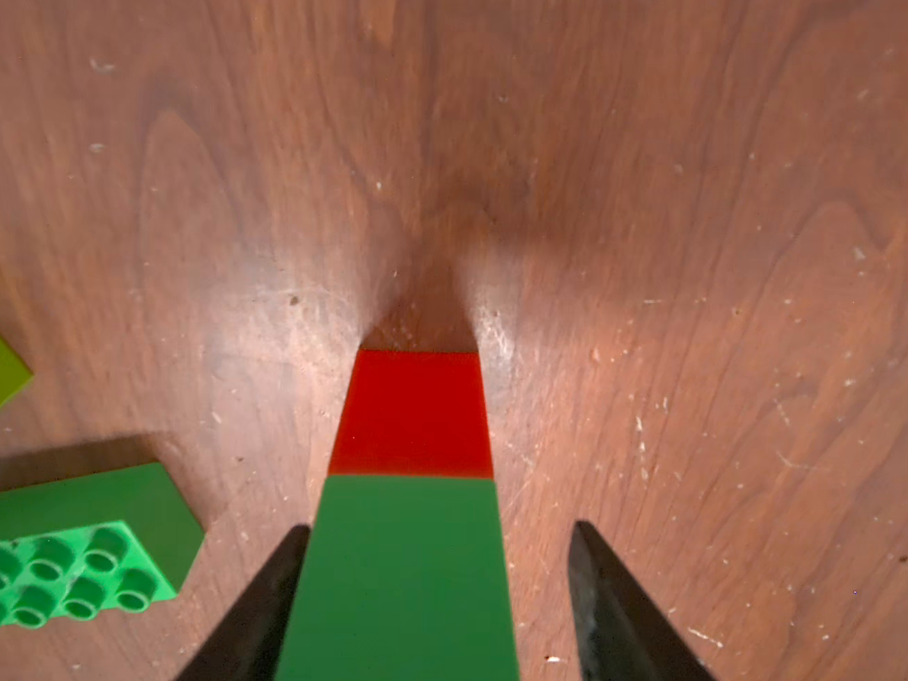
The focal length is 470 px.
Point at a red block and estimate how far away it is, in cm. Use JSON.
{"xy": [413, 410], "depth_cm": 10.1}
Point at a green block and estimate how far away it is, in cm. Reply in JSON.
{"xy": [406, 584], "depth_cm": 6.9}
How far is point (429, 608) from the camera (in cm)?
6.7
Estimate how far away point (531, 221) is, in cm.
10.9
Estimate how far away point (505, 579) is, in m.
0.07
